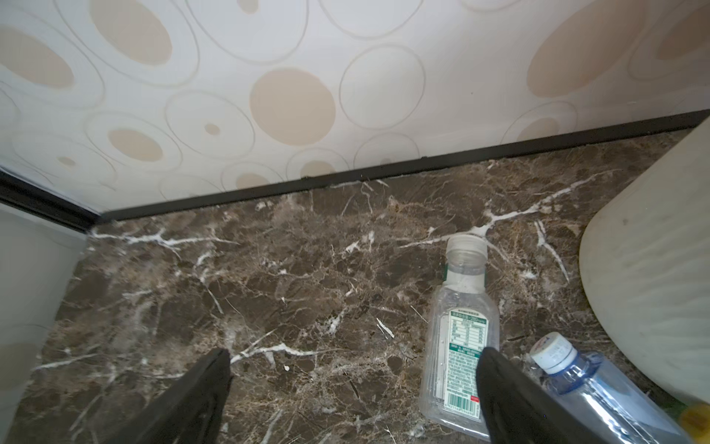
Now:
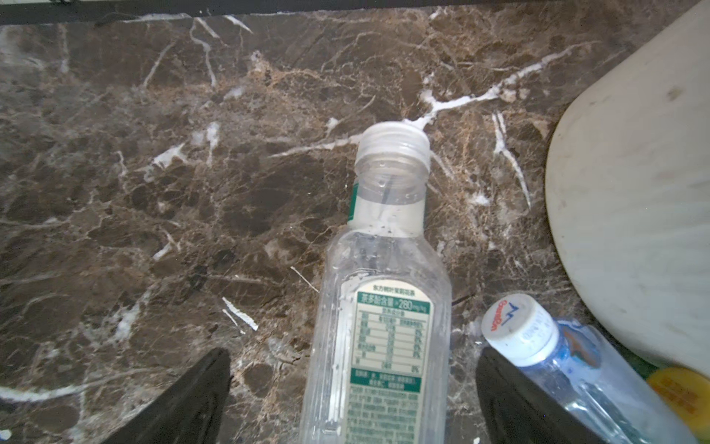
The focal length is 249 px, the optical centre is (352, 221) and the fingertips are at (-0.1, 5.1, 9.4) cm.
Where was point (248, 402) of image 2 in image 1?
[390, 376]
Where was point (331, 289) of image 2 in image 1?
[434, 318]
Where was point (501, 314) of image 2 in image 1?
[541, 343]
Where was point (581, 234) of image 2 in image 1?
[602, 299]
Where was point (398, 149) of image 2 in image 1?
[467, 247]
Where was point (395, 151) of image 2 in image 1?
[466, 248]
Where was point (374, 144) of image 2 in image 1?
[455, 244]
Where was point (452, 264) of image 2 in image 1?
[510, 314]
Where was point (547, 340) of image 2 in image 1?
[566, 356]
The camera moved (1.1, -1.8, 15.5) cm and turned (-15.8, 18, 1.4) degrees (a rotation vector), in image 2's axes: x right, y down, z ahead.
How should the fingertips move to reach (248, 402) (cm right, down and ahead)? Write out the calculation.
In image 1: (390, 376)
Lens distortion: small
Without the rotation = (390, 376) rotated by (15.8, -18, -1.4) degrees = (313, 293)
Shift in y = 293 - 402 = -109 px
Pixels from centre = 293 - 221 = 72 px
Depth = (focal length * move down - pixels from centre * move ahead) / shift = (249 * (-1.8) - 72 * 15.5) / (-109) = (-448.2 - 1116) / (-109) = -1564.2 / (-109) = 14.4 cm
Right of the camera ~ -6.0 cm
Down from the camera ~ 9.8 cm
Offset = (right, down, depth) - fingertips = (-6.0, 9.8, 14.4) - (-0.1, 5.1, 9.4) = (-5.9, 4.7, 5.0) cm
Would closing now pinch that exact spot? no
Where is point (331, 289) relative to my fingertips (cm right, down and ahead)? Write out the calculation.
In image 1: (434, 318)
Lens distortion: small, but non-square pixels can throw off triangulation
Depth by eye ~ 10.1 cm
Right of the camera ~ -0.8 cm
Down from the camera ~ 2.6 cm
Offset = (right, down, depth) - fingertips = (-0.8, 2.6, 10.1) - (-0.1, 5.1, 9.4) = (-0.7, -2.5, 0.7) cm
Would closing now pinch that exact spot? no
